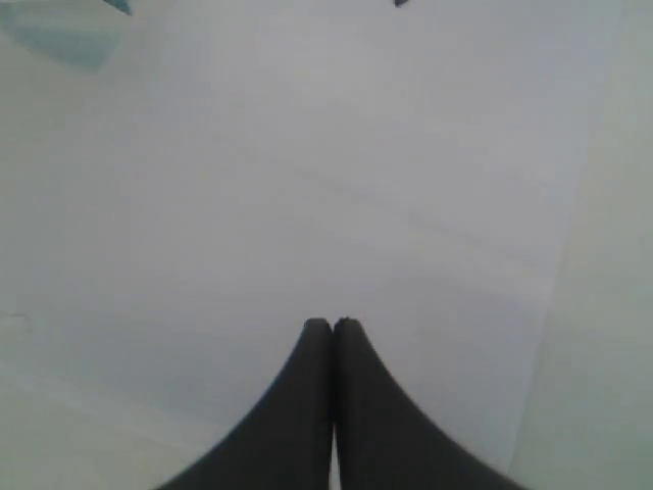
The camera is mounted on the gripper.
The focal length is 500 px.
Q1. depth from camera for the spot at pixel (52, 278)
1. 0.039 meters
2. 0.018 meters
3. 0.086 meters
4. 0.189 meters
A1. 4

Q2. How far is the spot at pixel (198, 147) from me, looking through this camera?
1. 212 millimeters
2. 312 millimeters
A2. 1

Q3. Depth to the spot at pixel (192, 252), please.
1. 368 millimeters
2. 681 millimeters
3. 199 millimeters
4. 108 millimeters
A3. 3

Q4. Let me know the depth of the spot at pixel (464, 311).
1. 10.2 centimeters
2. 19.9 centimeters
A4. 2

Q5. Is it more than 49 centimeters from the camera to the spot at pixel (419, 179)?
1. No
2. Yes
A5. 1

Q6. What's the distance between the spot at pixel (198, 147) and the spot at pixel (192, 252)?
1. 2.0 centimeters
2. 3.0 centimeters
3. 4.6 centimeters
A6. 3

